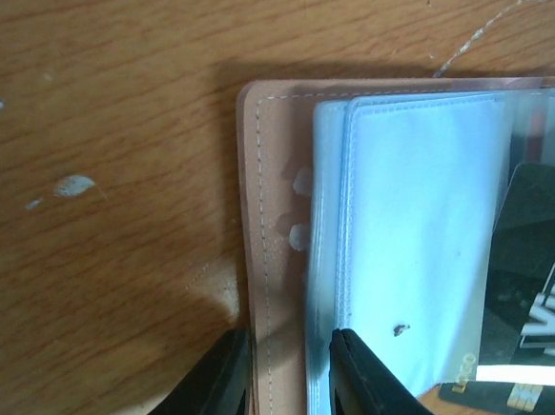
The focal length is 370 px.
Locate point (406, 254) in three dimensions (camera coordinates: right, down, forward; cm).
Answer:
(3.4, 1.3, 9.8)

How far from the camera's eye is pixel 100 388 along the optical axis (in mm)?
84

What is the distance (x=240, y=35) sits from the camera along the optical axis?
79 mm

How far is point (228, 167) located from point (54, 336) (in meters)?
0.051

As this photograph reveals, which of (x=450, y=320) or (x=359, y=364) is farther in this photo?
(x=450, y=320)

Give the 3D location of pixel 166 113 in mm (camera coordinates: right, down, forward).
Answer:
(-23, -19, 76)

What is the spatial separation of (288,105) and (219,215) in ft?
0.096

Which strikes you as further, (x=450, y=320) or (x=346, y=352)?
(x=450, y=320)

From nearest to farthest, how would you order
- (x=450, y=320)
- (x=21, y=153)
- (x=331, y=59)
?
(x=21, y=153) < (x=331, y=59) < (x=450, y=320)

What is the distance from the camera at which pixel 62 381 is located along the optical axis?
0.263 ft

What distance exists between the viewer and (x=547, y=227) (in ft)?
0.351

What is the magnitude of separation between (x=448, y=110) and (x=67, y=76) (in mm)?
85

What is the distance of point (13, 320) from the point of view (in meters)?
0.074

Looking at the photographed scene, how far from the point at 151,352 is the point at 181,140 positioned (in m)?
0.050

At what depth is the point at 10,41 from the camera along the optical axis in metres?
0.064

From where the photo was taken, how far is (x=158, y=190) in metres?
0.079

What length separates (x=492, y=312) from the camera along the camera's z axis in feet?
0.383

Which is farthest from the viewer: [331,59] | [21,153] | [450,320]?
[450,320]

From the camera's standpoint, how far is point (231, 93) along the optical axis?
8.1cm

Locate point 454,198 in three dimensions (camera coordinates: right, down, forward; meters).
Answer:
(0.049, -0.002, 0.101)

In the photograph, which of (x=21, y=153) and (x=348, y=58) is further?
(x=348, y=58)

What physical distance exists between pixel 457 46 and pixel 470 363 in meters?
0.099

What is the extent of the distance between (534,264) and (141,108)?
0.117 metres
